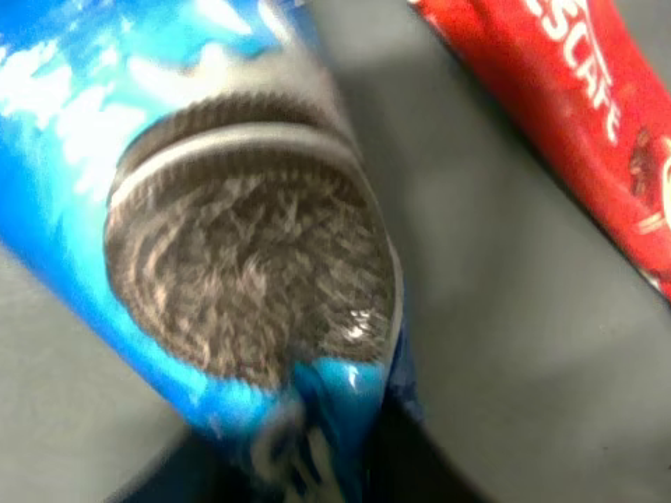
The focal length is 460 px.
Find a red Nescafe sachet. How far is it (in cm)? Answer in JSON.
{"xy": [551, 53], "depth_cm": 8.8}
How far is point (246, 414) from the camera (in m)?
0.067
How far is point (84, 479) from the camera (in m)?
0.087
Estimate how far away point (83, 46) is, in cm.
6.1
